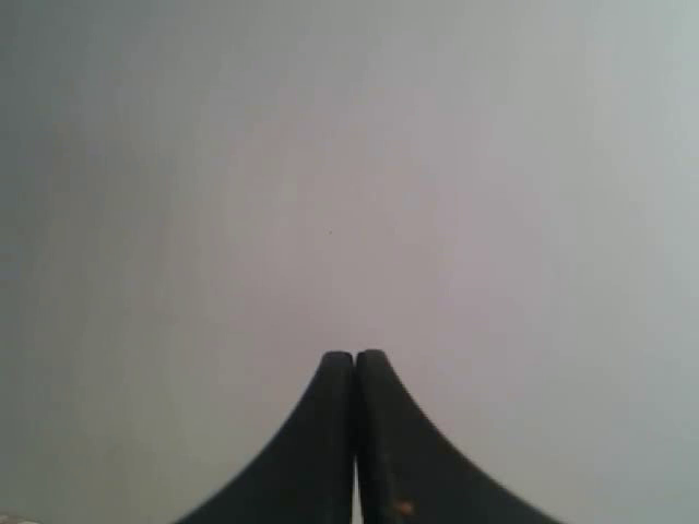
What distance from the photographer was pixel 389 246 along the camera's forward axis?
0.762 metres

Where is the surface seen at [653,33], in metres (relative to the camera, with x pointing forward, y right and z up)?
(0.669, 0.376, 0.257)

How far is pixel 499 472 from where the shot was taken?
0.762 m

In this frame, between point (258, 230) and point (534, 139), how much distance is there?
0.404 m

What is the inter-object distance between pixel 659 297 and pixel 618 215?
11.9 centimetres

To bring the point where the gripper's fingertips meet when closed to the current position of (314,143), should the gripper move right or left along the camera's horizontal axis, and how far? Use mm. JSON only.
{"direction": "left", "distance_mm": 50}

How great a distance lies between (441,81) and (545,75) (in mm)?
131

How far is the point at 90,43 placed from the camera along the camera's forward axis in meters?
0.811

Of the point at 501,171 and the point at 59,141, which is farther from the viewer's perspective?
the point at 59,141

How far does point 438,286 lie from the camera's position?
755 millimetres

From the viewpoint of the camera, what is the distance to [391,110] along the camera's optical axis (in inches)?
29.17

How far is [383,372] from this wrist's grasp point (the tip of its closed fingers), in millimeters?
13

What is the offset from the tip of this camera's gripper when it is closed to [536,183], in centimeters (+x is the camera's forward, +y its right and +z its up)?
(59.4, 24.8, 11.1)

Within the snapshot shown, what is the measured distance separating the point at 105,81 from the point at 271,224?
0.330 metres

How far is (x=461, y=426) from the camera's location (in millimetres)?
769

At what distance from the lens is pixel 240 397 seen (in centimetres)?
82.4

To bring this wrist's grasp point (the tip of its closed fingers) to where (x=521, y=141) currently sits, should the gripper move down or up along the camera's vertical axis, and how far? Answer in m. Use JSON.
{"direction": "up", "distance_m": 0.166}

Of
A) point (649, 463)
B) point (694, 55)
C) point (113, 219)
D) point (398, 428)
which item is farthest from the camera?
point (113, 219)

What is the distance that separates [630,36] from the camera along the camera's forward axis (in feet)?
2.215

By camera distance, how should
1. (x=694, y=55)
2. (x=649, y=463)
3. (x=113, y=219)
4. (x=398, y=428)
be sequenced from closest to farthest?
(x=398, y=428), (x=694, y=55), (x=649, y=463), (x=113, y=219)

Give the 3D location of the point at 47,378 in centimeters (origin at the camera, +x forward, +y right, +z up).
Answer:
(87.4, -48.3, -21.9)

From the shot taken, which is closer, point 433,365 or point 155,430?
point 433,365

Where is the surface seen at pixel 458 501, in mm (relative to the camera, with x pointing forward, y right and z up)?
(64, 13, -31)

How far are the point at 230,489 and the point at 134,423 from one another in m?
0.890

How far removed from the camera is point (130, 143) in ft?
2.667

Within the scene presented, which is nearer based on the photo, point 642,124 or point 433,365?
point 642,124

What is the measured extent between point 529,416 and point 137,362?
0.591 m
